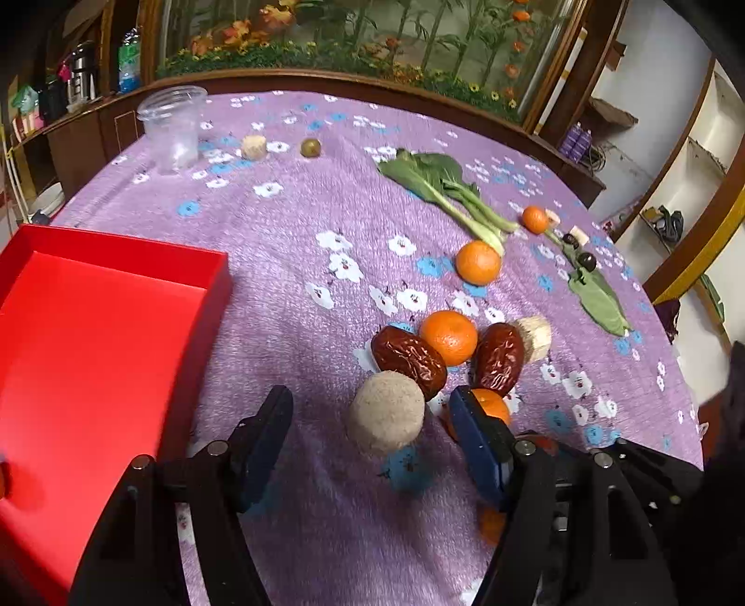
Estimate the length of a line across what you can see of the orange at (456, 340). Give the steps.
Actual span ~ 3.4 cm
Opposite edges: (432, 313), (471, 357)
Apparent span = sqrt((471 - 432)**2 + (357 - 313)**2) = 59 px
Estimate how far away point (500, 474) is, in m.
0.07
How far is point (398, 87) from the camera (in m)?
0.89
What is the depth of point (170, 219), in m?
0.18
